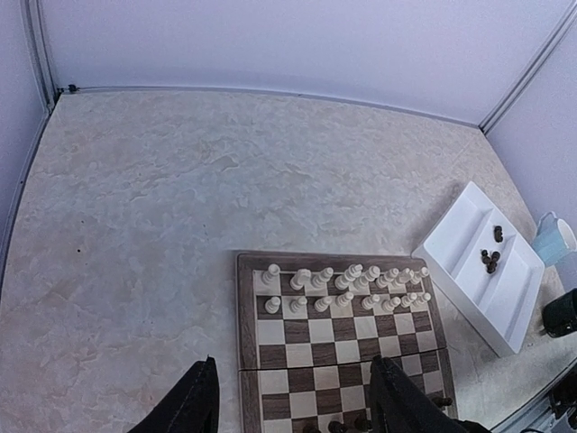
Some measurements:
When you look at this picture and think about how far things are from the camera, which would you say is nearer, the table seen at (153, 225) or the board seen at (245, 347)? board
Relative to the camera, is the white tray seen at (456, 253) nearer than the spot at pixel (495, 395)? no
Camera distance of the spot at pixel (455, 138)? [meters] 0.756
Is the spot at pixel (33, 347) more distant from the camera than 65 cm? no
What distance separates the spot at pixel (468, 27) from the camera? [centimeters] 56.2
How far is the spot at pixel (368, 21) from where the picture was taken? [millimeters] 536
